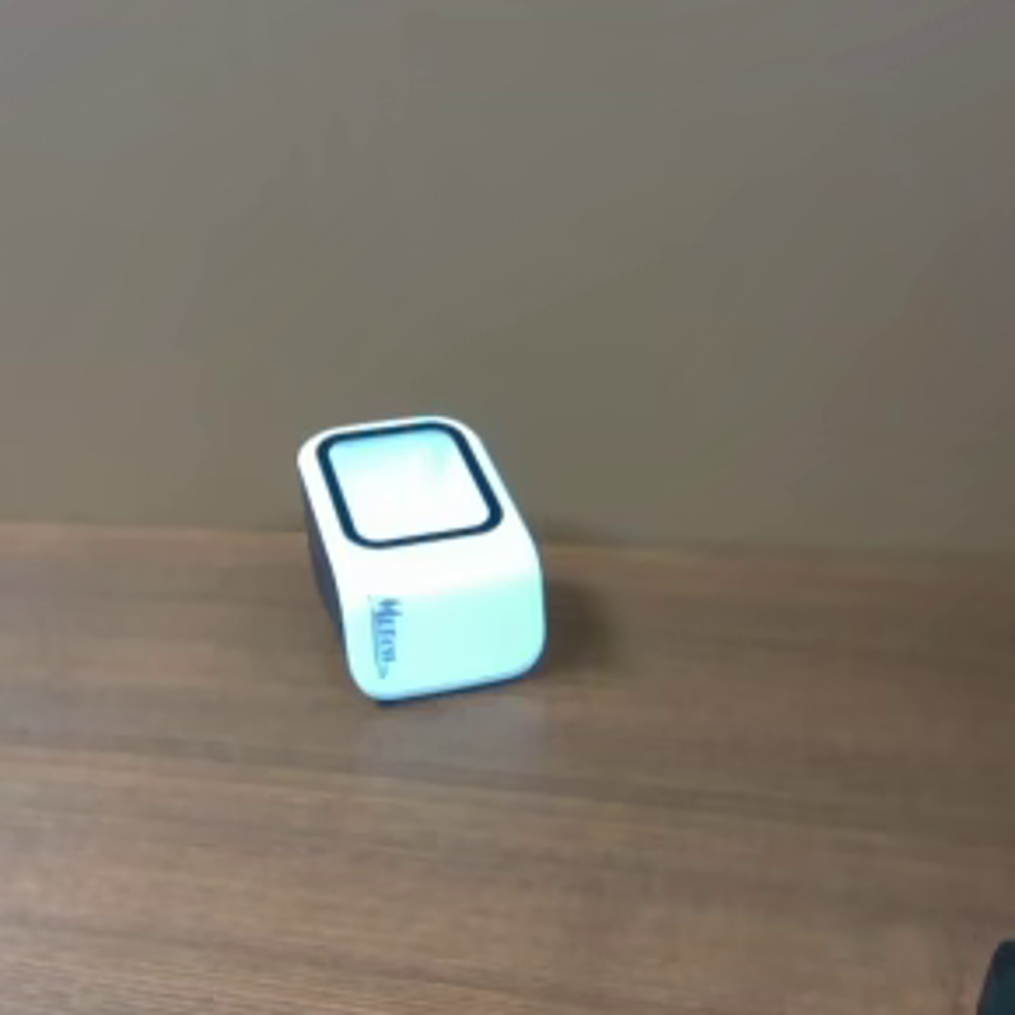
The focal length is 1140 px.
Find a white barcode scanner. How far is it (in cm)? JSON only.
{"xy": [425, 558], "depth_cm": 48.2}
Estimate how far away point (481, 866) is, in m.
0.396
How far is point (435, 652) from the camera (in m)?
0.487
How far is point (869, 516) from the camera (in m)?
0.592
